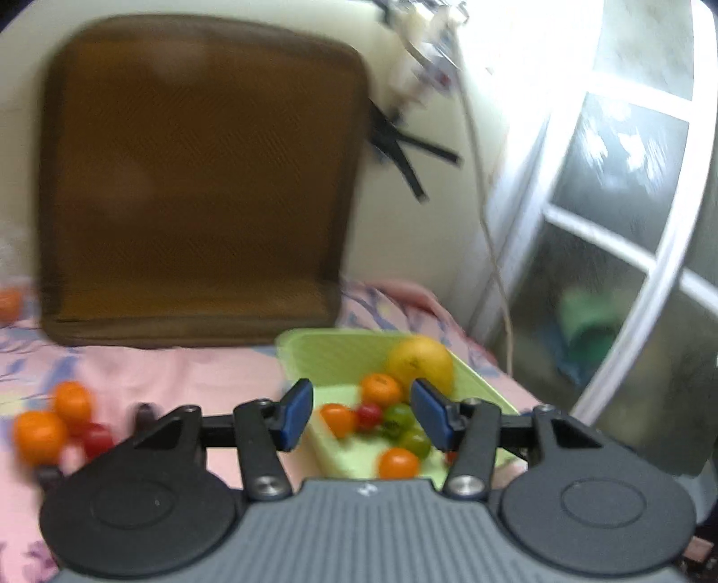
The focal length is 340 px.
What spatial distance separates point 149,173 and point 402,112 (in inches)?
12.06

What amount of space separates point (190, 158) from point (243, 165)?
2.23 inches

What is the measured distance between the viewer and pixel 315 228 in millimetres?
380

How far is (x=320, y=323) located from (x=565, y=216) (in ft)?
1.406

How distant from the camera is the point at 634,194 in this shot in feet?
1.197

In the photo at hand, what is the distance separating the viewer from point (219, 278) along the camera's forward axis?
0.342 metres

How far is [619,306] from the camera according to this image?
400 mm

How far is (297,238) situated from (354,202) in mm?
83

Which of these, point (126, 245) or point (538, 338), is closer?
point (126, 245)

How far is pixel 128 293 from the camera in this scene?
0.937 feet

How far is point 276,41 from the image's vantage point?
0.247 meters

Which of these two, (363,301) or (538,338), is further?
(538,338)

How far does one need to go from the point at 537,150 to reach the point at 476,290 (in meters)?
0.283

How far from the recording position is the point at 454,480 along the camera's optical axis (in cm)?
6.1

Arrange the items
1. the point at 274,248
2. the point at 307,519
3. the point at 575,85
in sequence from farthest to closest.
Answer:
the point at 575,85, the point at 274,248, the point at 307,519

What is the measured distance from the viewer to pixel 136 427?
162 mm

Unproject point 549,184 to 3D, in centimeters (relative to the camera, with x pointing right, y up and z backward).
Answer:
(31.2, 21.2, -48.3)

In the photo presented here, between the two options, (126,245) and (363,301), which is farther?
(363,301)

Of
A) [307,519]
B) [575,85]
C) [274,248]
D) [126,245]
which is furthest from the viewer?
[575,85]

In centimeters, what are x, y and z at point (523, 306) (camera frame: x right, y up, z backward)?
(27.5, 0.3, -54.9)

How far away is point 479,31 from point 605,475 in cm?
56.7

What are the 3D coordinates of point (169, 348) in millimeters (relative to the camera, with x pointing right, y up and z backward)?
(-182, -37, -268)

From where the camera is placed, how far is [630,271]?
15.01 inches
